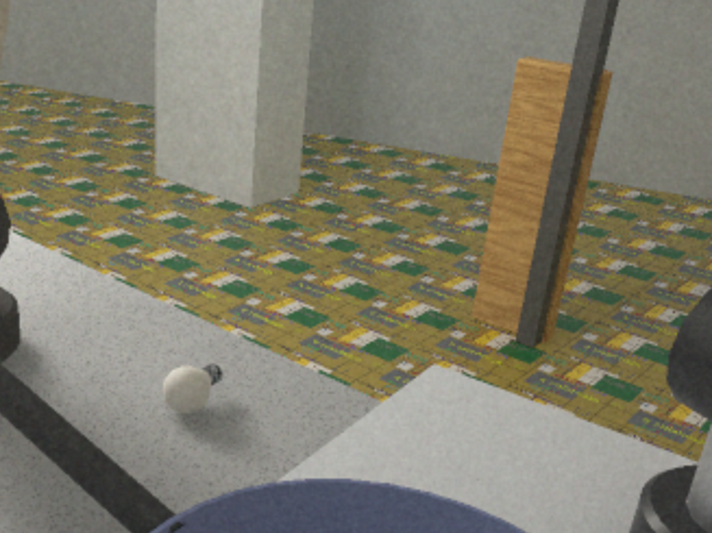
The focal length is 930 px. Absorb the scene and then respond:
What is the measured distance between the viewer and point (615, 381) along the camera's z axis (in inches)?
83.11

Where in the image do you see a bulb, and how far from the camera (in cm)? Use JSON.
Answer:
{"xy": [190, 388], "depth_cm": 59.8}

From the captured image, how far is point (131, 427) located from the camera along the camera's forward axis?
0.592m

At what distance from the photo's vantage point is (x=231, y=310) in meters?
2.245

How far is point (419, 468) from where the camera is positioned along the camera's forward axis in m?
0.587

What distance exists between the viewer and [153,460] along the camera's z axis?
561 millimetres

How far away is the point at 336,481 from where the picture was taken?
48.8 centimetres
